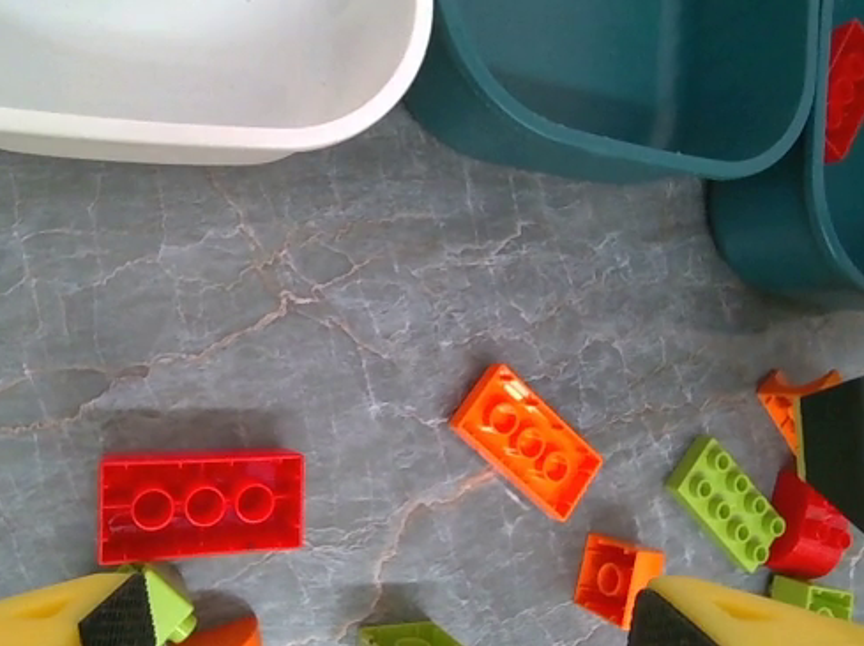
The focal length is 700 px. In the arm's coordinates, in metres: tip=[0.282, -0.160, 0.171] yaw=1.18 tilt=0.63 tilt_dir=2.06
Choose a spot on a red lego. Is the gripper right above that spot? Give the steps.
Red lego: pixel (168, 503)
Spot straight below the gripper: (210, 472)
Error right in the picture ≈ -0.014 m
Error up in the picture ≈ -0.009 m
Picture right, in the arm's axes = (cos(yaw), sin(yaw)) = (cos(1.18), sin(1.18)) = (0.381, 0.925)
Picture up, in the arm's axes = (-sin(yaw), cos(yaw)) = (-0.925, 0.381)
Move = error right · picture right + error up · picture up = -0.014 · (0.381, 0.925) + (-0.009) · (-0.925, 0.381) = (0.003, -0.016) m
Goal = tip + move = (0.282, -0.160) + (0.003, -0.016) = (0.285, -0.176) m
Distance to move = √(0.003² + (-0.016)²) = 0.016 m
Lined up (within 0.02 m)? 0.016 < 0.02, so yes
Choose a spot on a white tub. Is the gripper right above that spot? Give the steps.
White tub: pixel (172, 45)
Spot straight below the gripper: (210, 472)
Error right in the picture ≈ -0.009 m
Error up in the picture ≈ 0.145 m
Picture right, in the arm's axes = (cos(yaw), sin(yaw)) = (cos(1.18), sin(1.18)) = (0.381, 0.925)
Picture up, in the arm's axes = (-sin(yaw), cos(yaw)) = (-0.925, 0.381)
Move = error right · picture right + error up · picture up = -0.009 · (0.381, 0.925) + 0.145 · (-0.925, 0.381) = (-0.138, 0.047) m
Goal = tip + move = (0.282, -0.160) + (-0.138, 0.047) = (0.144, -0.113) m
Distance to move = √((-0.138)² + 0.047²) = 0.146 m
Lined up (within 0.02 m)? 0.146 ≥ 0.02, so no
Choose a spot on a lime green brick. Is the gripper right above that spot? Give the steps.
Lime green brick: pixel (711, 486)
Spot straight below the gripper: (210, 472)
Error right in the picture ≈ 0.222 m
Error up in the picture ≈ -0.023 m
Picture right, in the arm's axes = (cos(yaw), sin(yaw)) = (cos(1.18), sin(1.18)) = (0.381, 0.925)
Picture up, in the arm's axes = (-sin(yaw), cos(yaw)) = (-0.925, 0.381)
Move = error right · picture right + error up · picture up = 0.222 · (0.381, 0.925) + (-0.023) · (-0.925, 0.381) = (0.106, 0.197) m
Goal = tip + move = (0.282, -0.160) + (0.106, 0.197) = (0.388, 0.037) m
Distance to move = √(0.106² + 0.197²) = 0.224 m
Lined up (within 0.02 m)? 0.224 ≥ 0.02, so no
